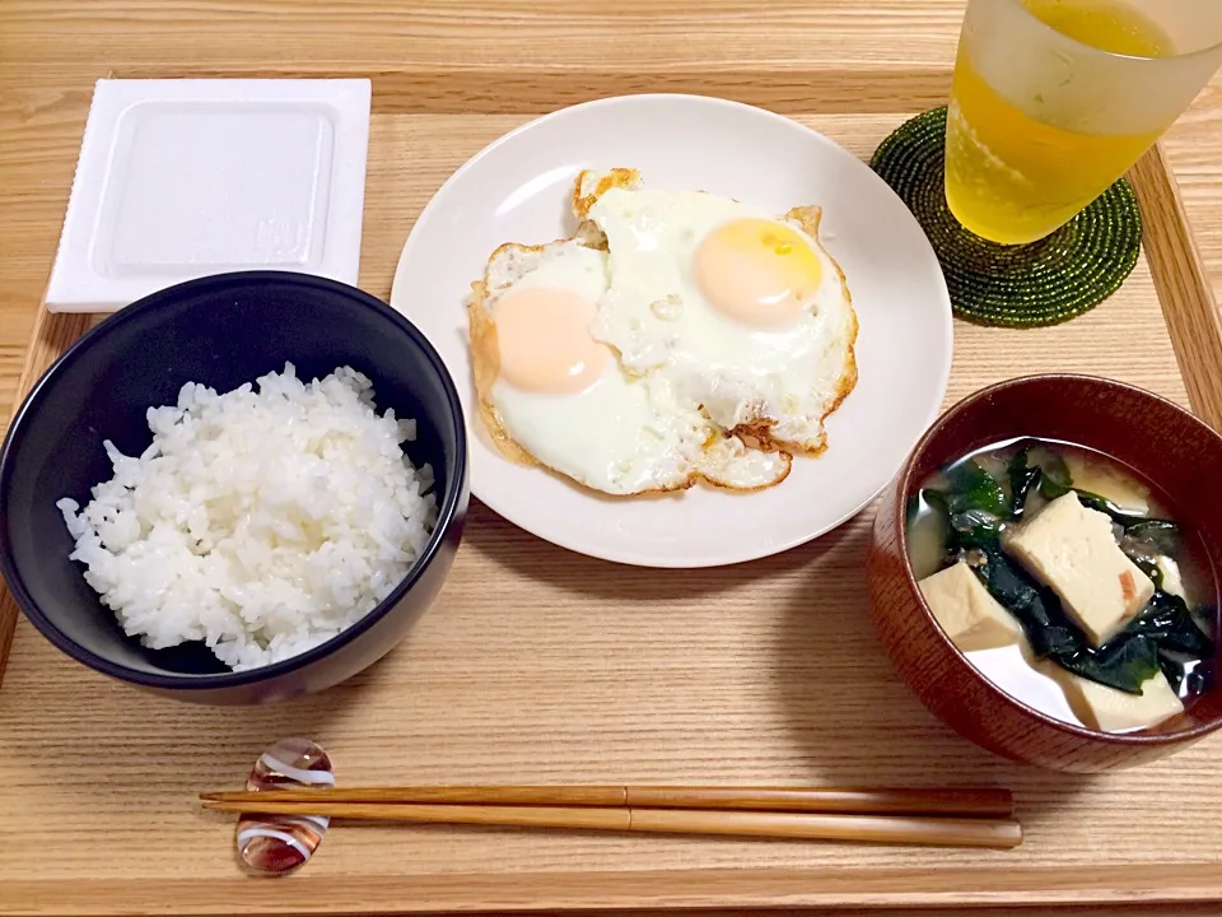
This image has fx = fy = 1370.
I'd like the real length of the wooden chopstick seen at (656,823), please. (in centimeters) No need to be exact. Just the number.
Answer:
22
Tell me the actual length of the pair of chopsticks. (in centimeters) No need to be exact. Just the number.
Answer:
22
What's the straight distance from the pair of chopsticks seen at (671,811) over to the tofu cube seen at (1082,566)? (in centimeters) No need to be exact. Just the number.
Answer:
13
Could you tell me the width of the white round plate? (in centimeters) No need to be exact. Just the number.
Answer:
18
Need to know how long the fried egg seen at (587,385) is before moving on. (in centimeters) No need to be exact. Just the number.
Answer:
11
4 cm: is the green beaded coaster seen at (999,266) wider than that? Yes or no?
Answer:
yes
